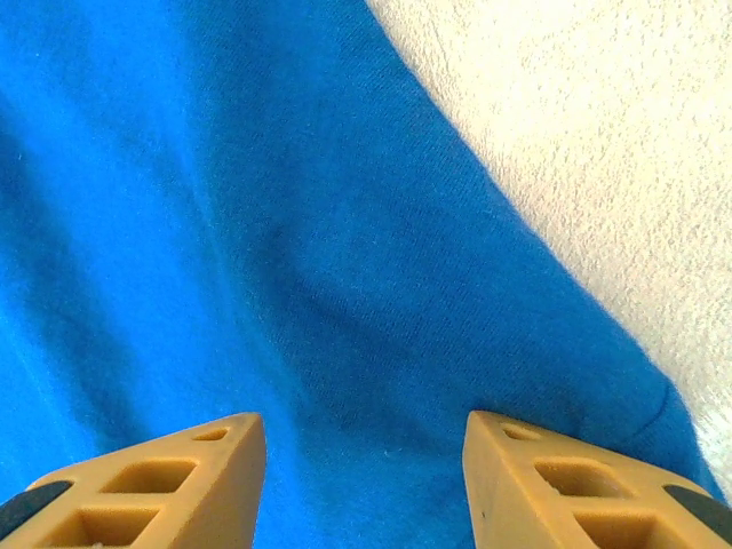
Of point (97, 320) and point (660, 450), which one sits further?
point (97, 320)

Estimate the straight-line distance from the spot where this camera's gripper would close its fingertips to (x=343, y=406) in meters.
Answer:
0.01

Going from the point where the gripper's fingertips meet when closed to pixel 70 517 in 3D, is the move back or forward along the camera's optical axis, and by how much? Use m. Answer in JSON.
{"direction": "back", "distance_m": 0.036}

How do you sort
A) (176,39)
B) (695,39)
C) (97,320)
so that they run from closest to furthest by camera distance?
1. (695,39)
2. (176,39)
3. (97,320)

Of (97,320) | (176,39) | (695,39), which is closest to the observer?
(695,39)

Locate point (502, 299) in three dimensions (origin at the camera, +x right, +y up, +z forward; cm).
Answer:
(2.6, -0.5, 8.5)

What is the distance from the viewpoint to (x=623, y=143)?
7.6 cm

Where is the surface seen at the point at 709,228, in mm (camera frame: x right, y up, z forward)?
(57, 7, 74)

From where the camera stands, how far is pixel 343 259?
9.8 centimetres

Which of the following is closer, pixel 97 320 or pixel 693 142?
pixel 693 142

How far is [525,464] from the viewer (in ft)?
0.23

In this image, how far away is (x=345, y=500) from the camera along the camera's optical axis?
108 millimetres

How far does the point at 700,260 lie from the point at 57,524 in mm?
102

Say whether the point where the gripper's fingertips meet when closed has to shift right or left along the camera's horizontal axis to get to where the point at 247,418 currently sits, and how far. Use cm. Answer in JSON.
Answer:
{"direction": "left", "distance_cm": 2.3}

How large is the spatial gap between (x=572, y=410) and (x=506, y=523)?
0.03 m

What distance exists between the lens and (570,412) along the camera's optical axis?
8.4cm

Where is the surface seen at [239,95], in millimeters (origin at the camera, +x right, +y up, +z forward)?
(-27, 38, 97)

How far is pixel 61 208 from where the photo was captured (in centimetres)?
12.9

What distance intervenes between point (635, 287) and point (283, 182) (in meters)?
0.07

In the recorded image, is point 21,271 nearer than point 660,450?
No

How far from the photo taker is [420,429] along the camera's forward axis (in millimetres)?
97

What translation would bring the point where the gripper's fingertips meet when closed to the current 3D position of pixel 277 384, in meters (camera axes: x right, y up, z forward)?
(-0.021, 0.007, 0.014)

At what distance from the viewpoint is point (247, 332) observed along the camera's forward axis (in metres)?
0.11

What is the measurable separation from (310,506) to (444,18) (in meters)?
0.11

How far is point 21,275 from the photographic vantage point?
13.3 centimetres

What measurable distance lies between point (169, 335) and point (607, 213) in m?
0.11

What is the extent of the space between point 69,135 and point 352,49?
8.5 cm
